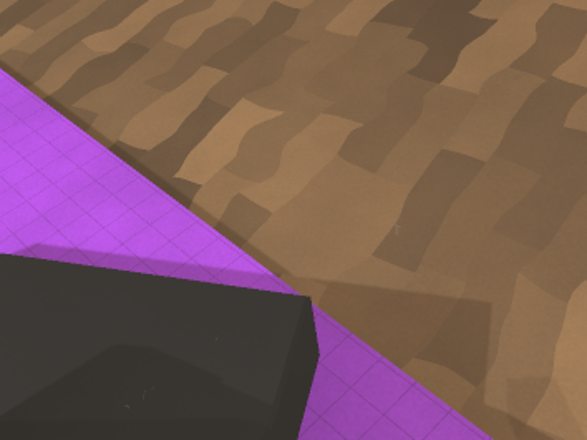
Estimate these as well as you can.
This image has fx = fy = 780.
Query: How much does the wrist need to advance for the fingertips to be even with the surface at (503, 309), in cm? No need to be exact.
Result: 4 centimeters in the pointing direction.
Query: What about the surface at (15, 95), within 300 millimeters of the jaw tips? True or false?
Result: True
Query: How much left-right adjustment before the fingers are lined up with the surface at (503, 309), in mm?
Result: It comes to 52 millimeters to the right.
